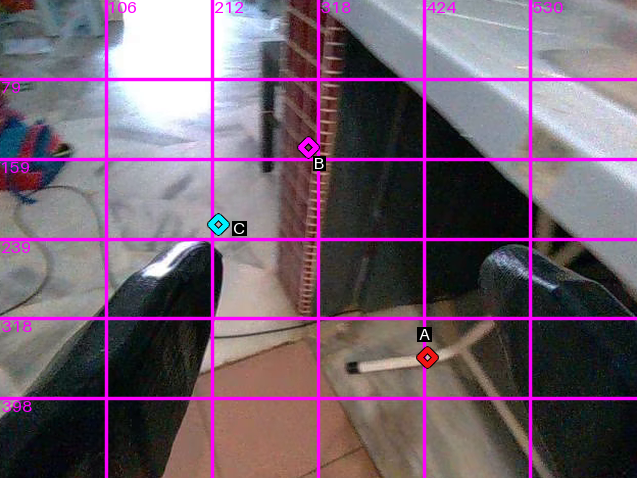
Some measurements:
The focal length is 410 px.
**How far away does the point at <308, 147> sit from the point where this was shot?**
709 mm

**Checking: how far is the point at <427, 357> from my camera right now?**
870 mm

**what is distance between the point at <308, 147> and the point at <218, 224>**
604 mm

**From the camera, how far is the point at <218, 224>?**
1235 mm

